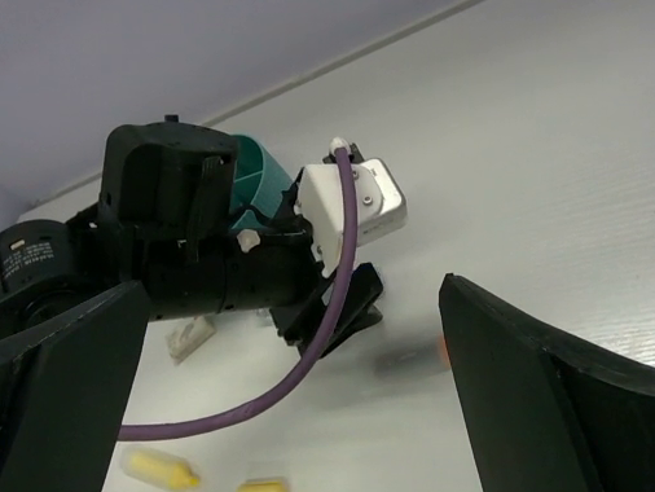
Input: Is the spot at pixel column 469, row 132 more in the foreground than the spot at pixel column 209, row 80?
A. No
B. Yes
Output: B
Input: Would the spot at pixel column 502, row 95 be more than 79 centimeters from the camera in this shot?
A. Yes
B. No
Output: B
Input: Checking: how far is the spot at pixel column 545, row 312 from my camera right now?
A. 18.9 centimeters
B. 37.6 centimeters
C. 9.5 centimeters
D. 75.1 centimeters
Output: B
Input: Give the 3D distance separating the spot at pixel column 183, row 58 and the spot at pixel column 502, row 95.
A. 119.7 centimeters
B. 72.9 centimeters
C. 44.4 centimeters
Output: C
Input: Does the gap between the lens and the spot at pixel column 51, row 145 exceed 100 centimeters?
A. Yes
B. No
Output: B
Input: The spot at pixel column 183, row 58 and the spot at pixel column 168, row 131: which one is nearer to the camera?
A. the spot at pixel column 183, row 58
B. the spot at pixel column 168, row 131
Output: B
